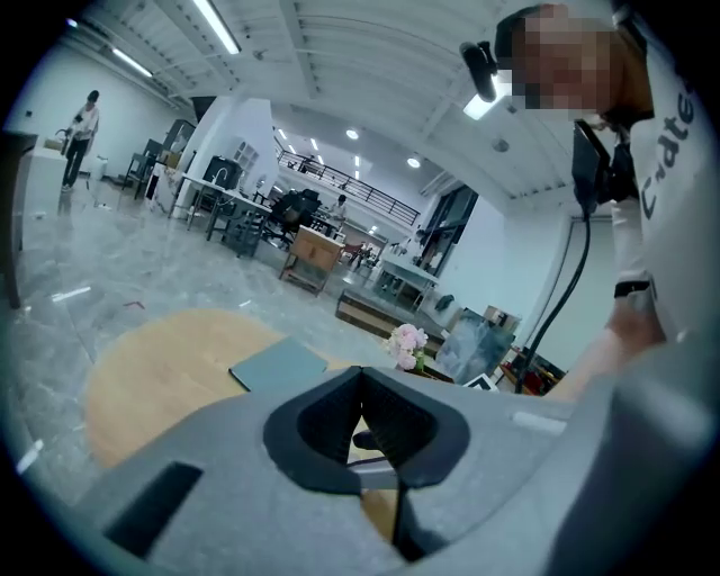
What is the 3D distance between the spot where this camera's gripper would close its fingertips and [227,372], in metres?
0.354

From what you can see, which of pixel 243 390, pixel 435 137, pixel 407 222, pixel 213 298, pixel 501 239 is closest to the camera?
pixel 243 390

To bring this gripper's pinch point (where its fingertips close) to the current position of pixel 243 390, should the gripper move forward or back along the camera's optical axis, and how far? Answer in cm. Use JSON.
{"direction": "forward", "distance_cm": 15.4}

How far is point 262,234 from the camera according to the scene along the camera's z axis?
2672 mm

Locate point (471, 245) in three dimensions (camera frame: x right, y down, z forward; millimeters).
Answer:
(2336, -786, 3134)

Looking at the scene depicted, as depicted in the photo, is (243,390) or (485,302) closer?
(243,390)

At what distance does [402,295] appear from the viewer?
386.9cm

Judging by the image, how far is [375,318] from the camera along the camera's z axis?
220.8 centimetres

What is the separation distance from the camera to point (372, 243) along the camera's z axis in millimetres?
4902

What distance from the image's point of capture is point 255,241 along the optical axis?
2336mm

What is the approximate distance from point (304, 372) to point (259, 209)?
240.4 cm

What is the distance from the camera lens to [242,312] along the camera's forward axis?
45.65 inches

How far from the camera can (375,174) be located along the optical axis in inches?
191.26

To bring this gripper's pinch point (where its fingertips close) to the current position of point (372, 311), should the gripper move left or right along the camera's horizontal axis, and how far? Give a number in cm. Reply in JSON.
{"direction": "right", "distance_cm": 16.9}

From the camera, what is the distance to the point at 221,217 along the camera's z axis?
219.6 centimetres

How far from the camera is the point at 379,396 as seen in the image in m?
0.086

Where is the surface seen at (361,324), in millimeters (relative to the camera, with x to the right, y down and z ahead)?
(21, 480, 1944)

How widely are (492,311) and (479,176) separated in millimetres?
2138

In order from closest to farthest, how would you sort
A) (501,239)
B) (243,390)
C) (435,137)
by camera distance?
(243,390), (435,137), (501,239)

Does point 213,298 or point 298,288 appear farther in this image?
point 298,288

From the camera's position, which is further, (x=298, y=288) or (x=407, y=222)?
(x=407, y=222)

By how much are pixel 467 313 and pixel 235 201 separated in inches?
133.32

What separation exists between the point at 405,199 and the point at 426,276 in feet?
10.854

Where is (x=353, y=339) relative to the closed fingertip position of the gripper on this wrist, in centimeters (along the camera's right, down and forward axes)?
(-6.8, 50.6, 154.3)

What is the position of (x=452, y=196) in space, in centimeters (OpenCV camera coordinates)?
(302.8, -284.4, 479.1)

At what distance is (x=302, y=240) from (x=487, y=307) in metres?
2.766

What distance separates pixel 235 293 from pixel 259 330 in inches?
47.23
